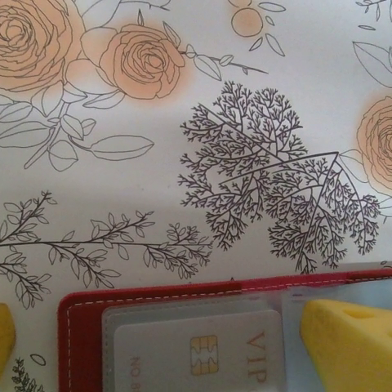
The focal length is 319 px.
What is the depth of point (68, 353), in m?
0.10
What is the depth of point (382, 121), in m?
0.13
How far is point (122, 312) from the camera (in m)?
0.10
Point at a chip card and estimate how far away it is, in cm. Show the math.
Pixel: (201, 352)
Edges: (113, 350), (282, 350)
Size in the image = 282 - 113 = 169 px
Physical size ≈ 5.6 cm
Distance from the camera = focal length * physical size / size in the image = 319 * 5.6 / 169 = 10.6 cm
